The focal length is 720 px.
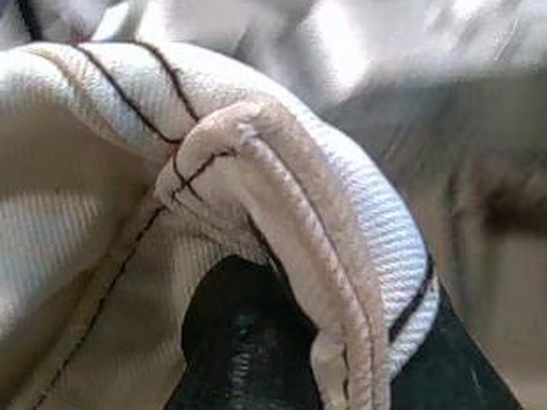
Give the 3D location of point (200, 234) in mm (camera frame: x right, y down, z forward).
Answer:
(-9, 4, 83)

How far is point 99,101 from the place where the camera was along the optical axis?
0.075m

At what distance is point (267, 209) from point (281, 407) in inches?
0.70

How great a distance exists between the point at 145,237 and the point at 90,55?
0.078 feet

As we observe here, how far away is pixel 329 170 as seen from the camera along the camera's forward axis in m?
0.062

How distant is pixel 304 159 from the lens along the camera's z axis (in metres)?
0.063

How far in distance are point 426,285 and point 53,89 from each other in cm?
4.3

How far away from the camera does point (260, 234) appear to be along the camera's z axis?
7.0 centimetres

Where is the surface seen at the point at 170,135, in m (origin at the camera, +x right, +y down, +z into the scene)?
(-0.011, -0.007, 0.076)

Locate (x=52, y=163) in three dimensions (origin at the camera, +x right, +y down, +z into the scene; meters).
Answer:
(-0.025, -0.005, 0.082)

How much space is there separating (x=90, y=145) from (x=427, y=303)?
0.135 ft

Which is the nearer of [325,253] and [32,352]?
[325,253]

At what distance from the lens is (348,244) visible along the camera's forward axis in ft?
0.200

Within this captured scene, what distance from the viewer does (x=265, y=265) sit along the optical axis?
0.074 m

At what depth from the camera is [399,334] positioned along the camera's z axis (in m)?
0.062

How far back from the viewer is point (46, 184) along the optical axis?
3.28 inches

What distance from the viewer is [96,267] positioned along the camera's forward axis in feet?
0.299
